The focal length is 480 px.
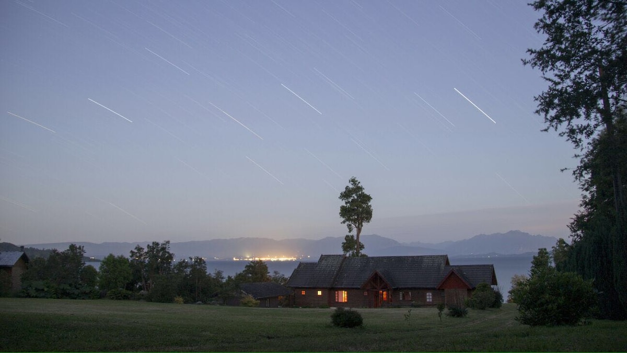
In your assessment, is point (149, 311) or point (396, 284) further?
point (396, 284)

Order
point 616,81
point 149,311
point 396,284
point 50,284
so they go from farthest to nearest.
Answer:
point 396,284 > point 50,284 > point 149,311 > point 616,81

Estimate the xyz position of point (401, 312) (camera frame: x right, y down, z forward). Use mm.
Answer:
(6488, 10050, 35281)

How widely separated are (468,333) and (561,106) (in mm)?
9169

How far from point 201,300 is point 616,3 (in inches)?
1700

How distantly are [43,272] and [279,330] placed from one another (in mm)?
37547

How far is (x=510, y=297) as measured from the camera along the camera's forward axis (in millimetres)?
55969

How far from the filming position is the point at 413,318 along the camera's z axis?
28.4 meters

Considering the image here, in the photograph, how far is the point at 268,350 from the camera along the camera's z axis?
13.8 m

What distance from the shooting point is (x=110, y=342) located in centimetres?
1437

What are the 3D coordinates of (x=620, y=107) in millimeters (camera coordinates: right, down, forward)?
(11210, -2495, 17453)

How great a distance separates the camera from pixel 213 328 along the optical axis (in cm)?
1891

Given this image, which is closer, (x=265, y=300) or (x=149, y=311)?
(x=149, y=311)

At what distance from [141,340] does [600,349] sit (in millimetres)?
13016

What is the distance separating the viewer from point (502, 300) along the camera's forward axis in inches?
1665

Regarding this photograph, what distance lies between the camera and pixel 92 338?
48.3 feet

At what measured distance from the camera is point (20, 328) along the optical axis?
15047 millimetres

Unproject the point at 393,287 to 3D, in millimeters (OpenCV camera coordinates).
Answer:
(8431, 11720, 50656)

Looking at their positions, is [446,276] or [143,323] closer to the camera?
[143,323]

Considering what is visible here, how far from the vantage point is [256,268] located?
2859 inches

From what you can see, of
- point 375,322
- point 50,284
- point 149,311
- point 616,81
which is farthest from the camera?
point 50,284

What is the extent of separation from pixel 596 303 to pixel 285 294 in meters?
42.2

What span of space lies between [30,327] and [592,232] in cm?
2416
